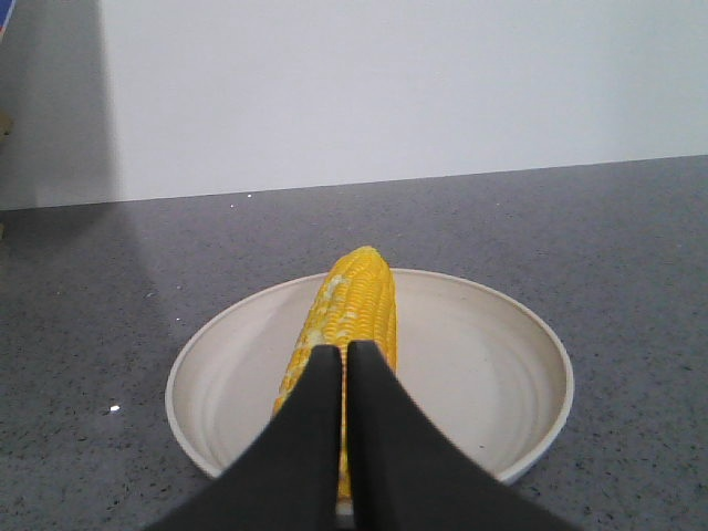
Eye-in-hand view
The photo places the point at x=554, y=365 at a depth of 0.268 m.
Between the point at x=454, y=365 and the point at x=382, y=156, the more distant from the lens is the point at x=382, y=156.
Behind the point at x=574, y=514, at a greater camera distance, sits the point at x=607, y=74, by 0.413 m.
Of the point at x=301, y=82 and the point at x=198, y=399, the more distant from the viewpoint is the point at x=301, y=82.
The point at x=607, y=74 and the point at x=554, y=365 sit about 0.483 m from each other.
